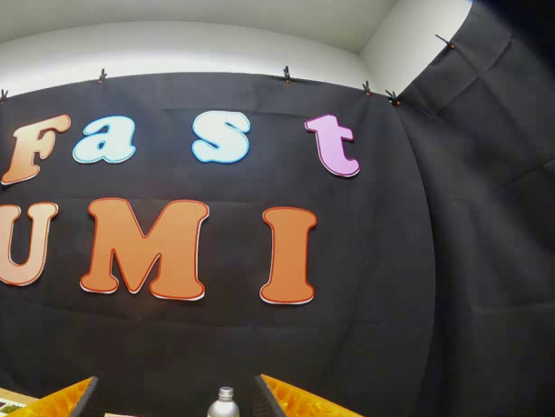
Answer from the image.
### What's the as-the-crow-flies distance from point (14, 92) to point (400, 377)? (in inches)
86.5 in

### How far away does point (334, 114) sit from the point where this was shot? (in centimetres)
113.6 cm

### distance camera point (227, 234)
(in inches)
32.6 in

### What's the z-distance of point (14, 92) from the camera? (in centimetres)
99.2 cm

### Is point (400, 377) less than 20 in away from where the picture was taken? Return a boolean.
false

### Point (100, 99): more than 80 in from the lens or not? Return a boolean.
false

